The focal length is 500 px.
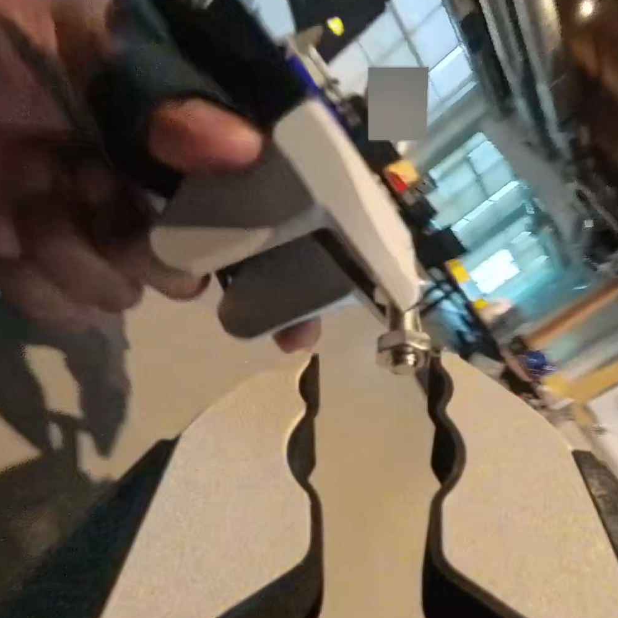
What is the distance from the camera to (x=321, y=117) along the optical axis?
134 mm

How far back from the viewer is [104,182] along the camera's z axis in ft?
0.56

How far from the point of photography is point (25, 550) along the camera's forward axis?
141 mm

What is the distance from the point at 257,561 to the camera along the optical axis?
2.60 inches

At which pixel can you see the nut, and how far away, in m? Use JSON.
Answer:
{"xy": [400, 352], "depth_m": 0.130}

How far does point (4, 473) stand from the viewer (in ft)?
0.50

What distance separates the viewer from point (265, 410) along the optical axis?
0.10 m
